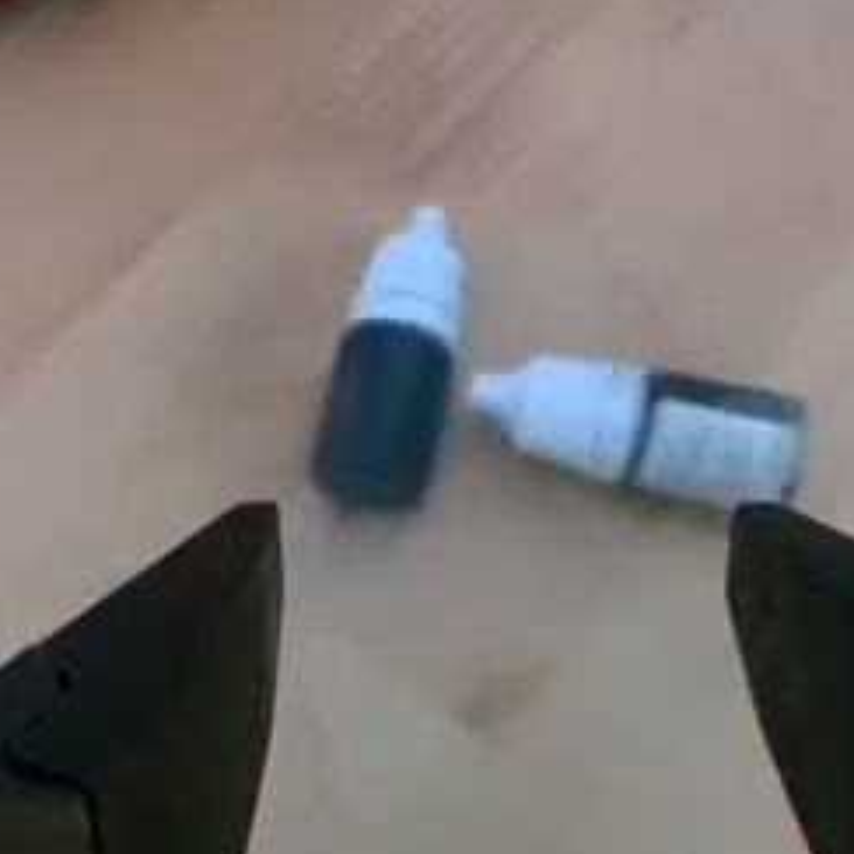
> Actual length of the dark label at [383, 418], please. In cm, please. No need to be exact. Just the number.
3
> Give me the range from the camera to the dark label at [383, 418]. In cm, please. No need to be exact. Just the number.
17
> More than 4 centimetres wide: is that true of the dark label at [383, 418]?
No
